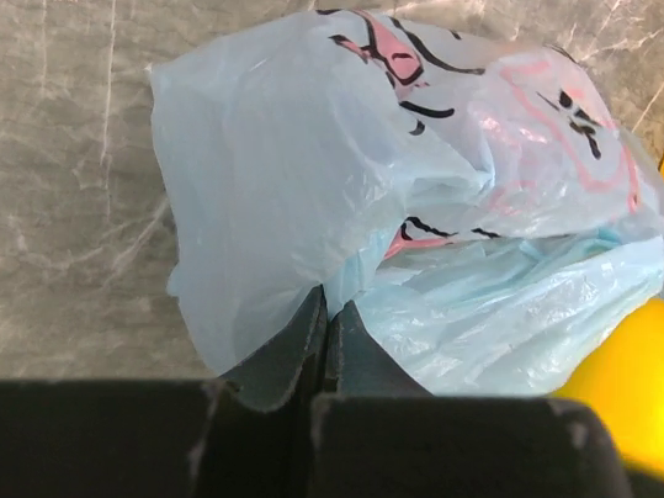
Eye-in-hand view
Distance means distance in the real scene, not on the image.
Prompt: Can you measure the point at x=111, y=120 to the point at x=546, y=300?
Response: 7.3 in

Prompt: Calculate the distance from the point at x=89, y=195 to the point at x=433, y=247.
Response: 5.8 in

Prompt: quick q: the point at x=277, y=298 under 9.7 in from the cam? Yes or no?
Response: yes

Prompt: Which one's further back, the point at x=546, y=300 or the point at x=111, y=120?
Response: the point at x=111, y=120

